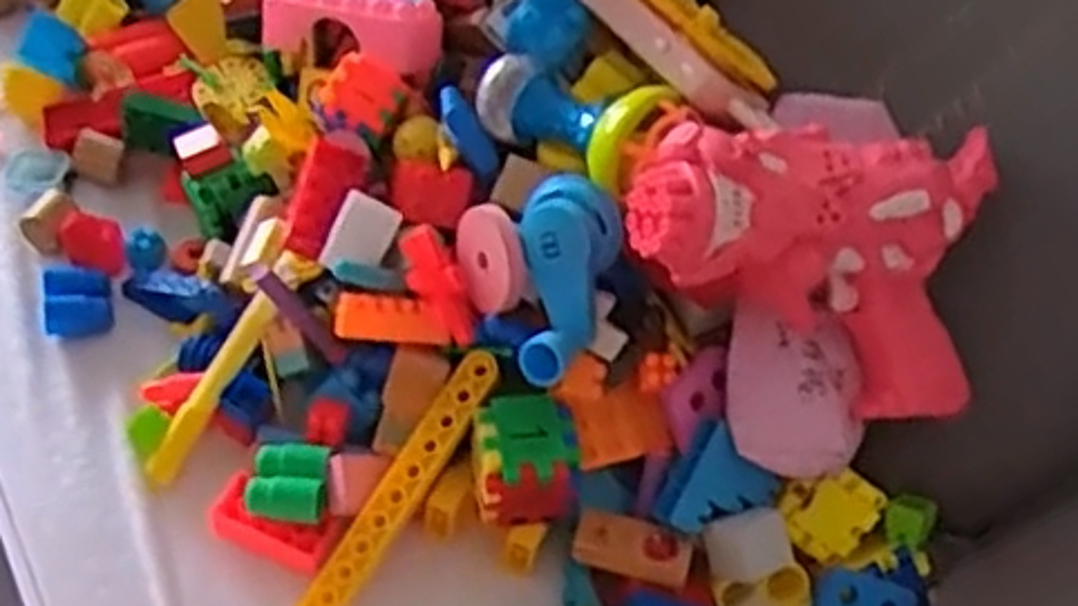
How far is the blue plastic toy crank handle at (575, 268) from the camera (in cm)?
65.6
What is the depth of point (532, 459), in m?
0.653
